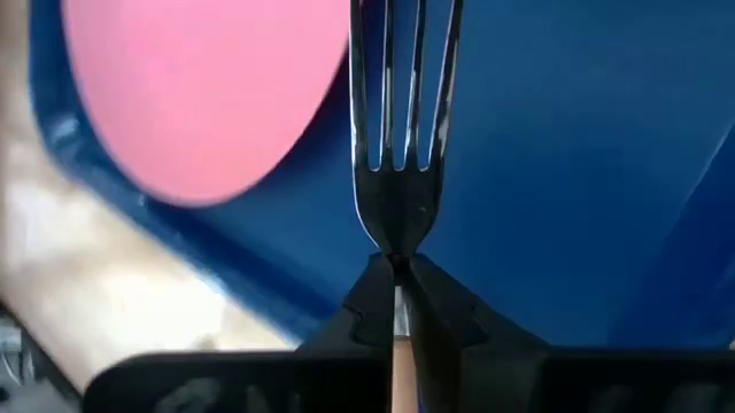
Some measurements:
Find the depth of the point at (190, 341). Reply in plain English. From the lens, the point at (190, 341) is about 0.284 metres away.
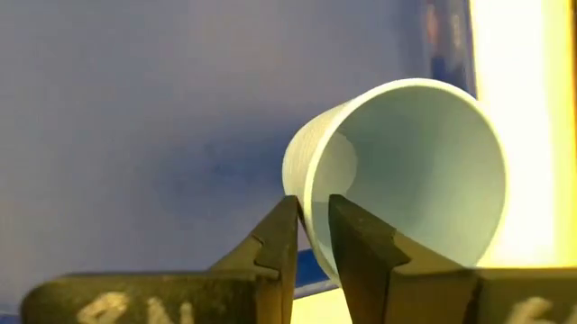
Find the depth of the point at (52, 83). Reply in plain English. From the lens, the point at (52, 83) is about 0.164 metres away.
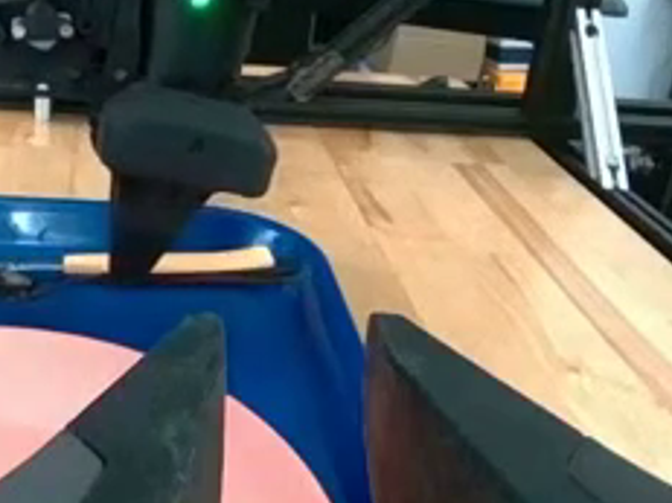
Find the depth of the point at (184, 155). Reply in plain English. From the lens, the point at (184, 155) is about 0.330 metres away.
